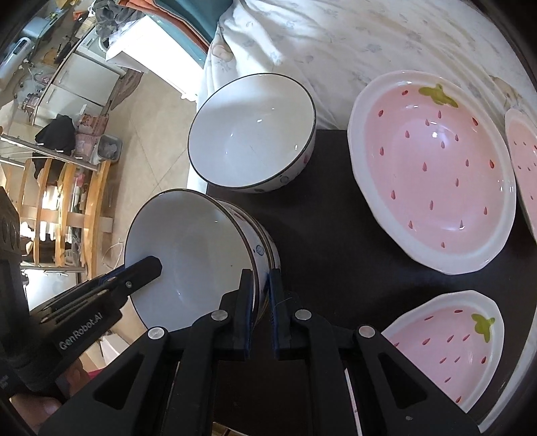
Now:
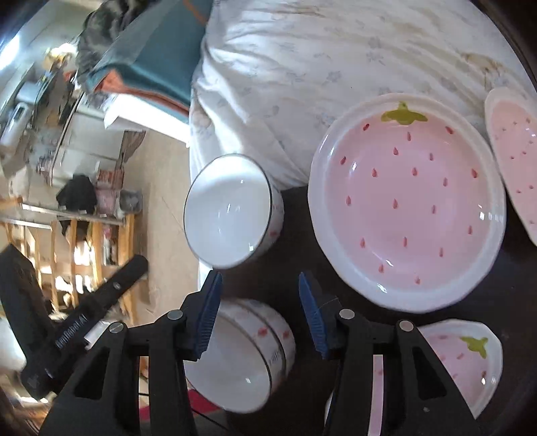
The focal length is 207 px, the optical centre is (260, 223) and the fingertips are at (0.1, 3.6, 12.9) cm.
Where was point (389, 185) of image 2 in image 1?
[420, 149]
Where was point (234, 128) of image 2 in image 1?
[260, 66]
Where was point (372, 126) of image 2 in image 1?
[410, 94]
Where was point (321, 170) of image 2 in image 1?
[362, 113]
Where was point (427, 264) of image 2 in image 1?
[447, 230]
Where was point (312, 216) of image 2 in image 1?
[351, 153]
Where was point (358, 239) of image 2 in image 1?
[389, 190]
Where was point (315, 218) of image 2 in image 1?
[354, 155]
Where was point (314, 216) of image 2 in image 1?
[353, 153]
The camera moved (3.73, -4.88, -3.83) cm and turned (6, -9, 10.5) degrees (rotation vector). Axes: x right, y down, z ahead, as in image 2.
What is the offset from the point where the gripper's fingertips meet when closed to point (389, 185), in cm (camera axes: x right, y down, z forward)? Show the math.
Match in image 1: (420, 149)
Lens distortion: too large to triangulate
Estimated depth ≈ 16.4 cm
Right of the camera ≈ 12.2 cm
Down from the camera ≈ -3.6 cm
Offset = (right, down, depth) − fingertips = (12.2, -3.6, 16.4) − (0.1, 3.6, 12.9) = (12.1, -7.2, 3.5) cm
Between the fingers? no
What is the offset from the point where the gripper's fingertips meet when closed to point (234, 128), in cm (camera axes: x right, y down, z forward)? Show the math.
Match in image 1: (260, 66)
Lens distortion: too large to triangulate
Estimated depth ≈ 27.0 cm
Right of the camera ≈ -3.6 cm
Down from the camera ≈ -13.4 cm
Offset = (right, down, depth) − fingertips = (-3.6, -13.4, 27.0) − (0.1, 3.6, 12.9) = (-3.7, -17.0, 14.1) cm
Between the fingers? no
